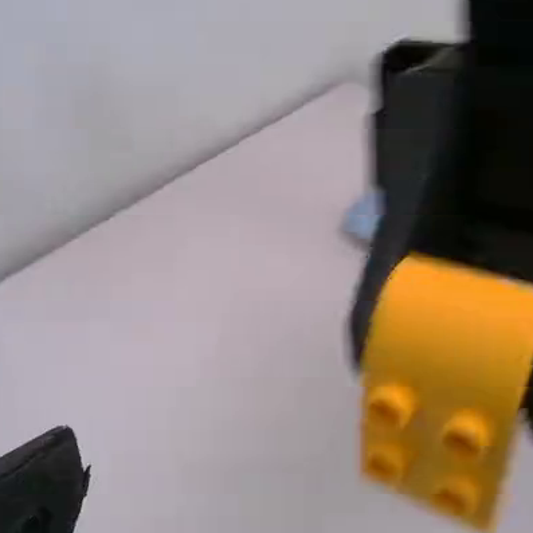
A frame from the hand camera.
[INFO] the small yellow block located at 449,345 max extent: 5 cm.
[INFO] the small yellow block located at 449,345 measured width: 3 cm.
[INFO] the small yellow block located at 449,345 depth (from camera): 10 cm.
